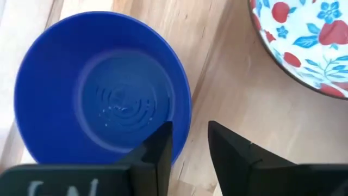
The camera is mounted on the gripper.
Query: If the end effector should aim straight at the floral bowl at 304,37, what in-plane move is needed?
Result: 9.5 cm right, 5.4 cm up.
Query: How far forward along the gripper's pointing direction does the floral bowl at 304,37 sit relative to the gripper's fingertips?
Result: 5.4 cm.
